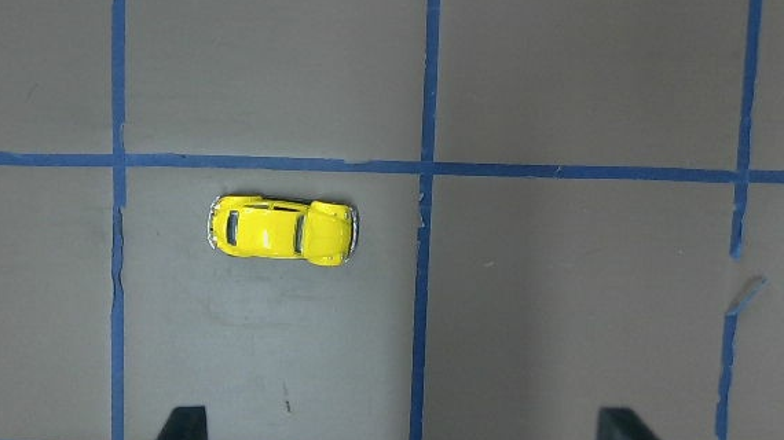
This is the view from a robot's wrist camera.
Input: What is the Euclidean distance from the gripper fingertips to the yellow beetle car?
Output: My estimate: 31.8 cm.
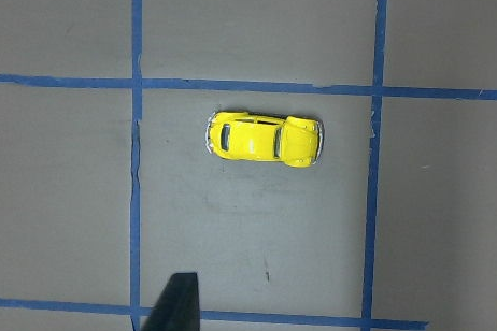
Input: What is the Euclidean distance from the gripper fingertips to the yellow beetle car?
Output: My estimate: 31.6 cm.
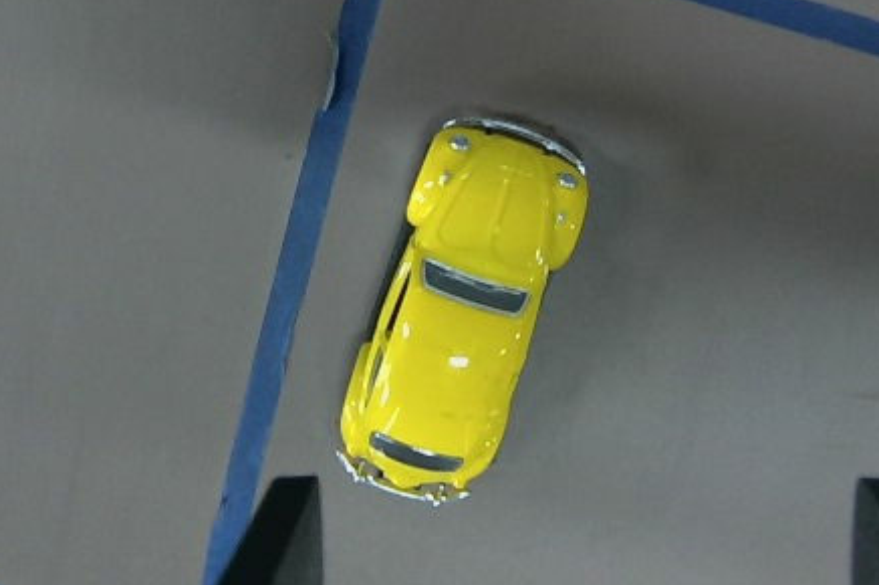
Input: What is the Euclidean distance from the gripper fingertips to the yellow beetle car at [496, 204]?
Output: My estimate: 10.0 cm.
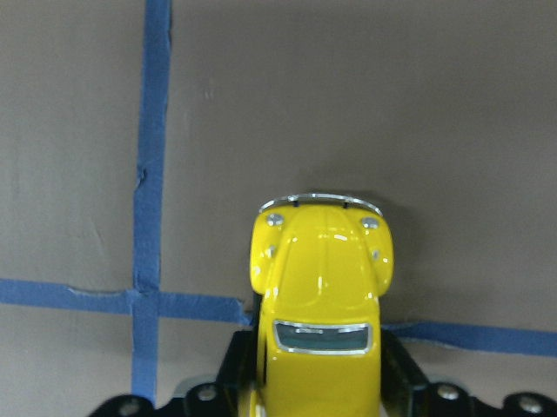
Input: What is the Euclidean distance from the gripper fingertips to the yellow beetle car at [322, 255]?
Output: My estimate: 5.3 cm.
